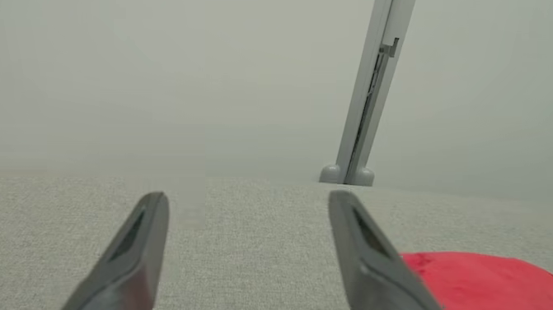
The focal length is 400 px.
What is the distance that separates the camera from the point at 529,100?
2.662 ft

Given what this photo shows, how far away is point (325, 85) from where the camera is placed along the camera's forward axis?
0.774 metres

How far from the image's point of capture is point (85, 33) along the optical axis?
0.702m

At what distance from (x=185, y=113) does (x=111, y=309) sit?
73.0 centimetres

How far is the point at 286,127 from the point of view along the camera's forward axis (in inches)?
31.79

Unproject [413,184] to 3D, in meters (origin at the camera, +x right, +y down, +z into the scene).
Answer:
(0.295, 0.065, 0.880)

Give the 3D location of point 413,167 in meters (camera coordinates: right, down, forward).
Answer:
(0.289, 0.027, 0.862)

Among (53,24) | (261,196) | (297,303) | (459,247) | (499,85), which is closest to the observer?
(297,303)

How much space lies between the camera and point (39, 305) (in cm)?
26.0

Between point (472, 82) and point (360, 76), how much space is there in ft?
0.712

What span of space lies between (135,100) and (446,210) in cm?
57.3

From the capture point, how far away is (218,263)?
321mm

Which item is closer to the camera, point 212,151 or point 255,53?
point 255,53

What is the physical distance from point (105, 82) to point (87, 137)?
12.3cm

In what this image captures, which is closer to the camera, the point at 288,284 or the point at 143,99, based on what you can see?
the point at 288,284

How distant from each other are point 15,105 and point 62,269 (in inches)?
23.40

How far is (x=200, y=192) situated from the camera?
430 millimetres

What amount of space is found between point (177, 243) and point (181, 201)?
7.5 cm

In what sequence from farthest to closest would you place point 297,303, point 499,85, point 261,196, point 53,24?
point 499,85 > point 53,24 > point 261,196 > point 297,303

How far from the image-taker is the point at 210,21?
70.9 cm

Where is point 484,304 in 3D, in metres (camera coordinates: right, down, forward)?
(0.128, 0.093, 0.248)

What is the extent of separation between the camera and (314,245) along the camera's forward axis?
0.362 metres

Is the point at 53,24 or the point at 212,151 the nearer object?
the point at 53,24
